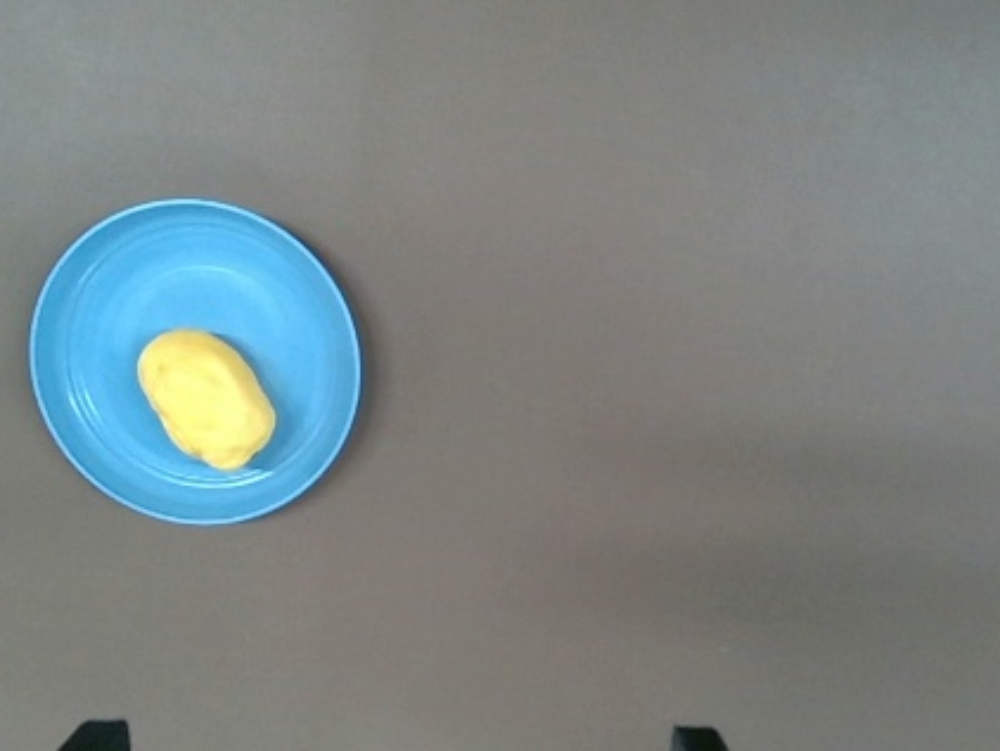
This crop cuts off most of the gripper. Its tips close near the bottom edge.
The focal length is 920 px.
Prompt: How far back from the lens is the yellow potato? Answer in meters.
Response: 0.527

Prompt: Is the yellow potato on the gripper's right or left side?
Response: left

